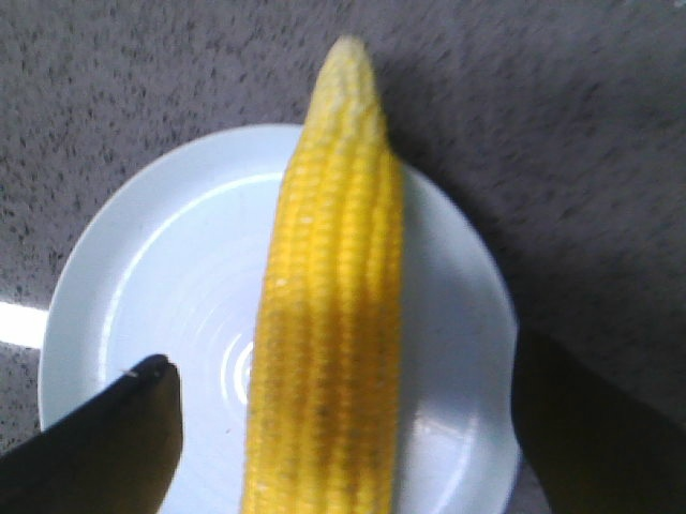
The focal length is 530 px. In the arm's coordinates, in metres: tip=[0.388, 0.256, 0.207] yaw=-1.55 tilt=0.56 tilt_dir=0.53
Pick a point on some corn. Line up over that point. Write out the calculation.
Corn: pixel (323, 407)
Where the gripper would land: (391, 369)
Offset right in the image ≈ -0.016 m
Offset up in the image ≈ -0.010 m
Image right, in the arm's axes = (cos(yaw), sin(yaw)) = (cos(-1.55), sin(-1.55)) = (0.021, -1.000)
Image up, in the arm's axes = (-sin(yaw), cos(yaw)) = (1.000, 0.021)
Move = offset right × image right + offset up × image up = -0.016 × (0.021, -1.000) + (-0.010) × (1.000, 0.021) = (-0.010, 0.016) m
Goal = tip + move = (0.388, 0.256) + (-0.010, 0.016) = (0.378, 0.272) m
Length of the move = √((-0.010)² + 0.016²) = 0.019 m
Lined up already (within 0.02 m)? 0.019 < 0.02, so yes
